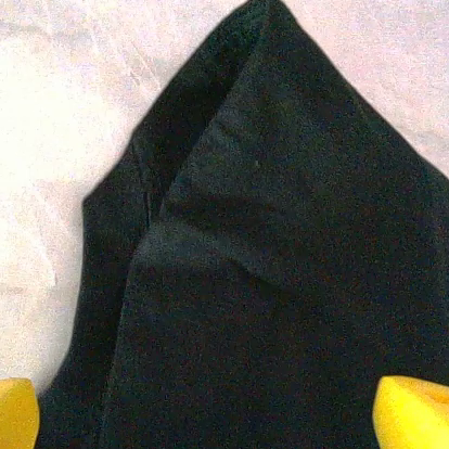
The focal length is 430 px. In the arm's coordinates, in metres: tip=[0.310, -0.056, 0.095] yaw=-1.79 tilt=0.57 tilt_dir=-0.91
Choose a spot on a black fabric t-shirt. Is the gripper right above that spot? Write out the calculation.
Black fabric t-shirt: pixel (281, 259)
Going straight down, the gripper lands at: (135, 333)
Offset right in the picture ≈ 0.057 m
Offset up in the picture ≈ 0.025 m
Picture right, in the arm's axes = (cos(yaw), sin(yaw)) = (cos(-1.79), sin(-1.79)) = (-0.217, -0.976)
Picture up, in the arm's axes = (-sin(yaw), cos(yaw)) = (0.976, -0.217)
Move = offset right * picture right + offset up * picture up = 0.057 * (-0.217, -0.976) + 0.025 * (0.976, -0.217) = (0.012, -0.061) m
Goal = tip + move = (0.310, -0.056) + (0.012, -0.061) = (0.322, -0.117) m
Distance to move = sqrt(0.012^2 + (-0.061)^2) = 0.062 m
Lined up (within 0.02 m)? 0.062 >= 0.02, so no
